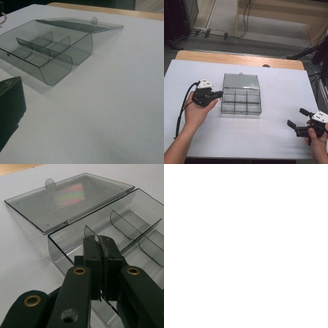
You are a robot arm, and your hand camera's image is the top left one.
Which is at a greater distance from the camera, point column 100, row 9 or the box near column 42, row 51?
point column 100, row 9
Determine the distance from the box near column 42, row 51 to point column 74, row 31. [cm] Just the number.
7.8
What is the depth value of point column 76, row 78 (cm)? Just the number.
25.1
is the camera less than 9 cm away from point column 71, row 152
Nope.
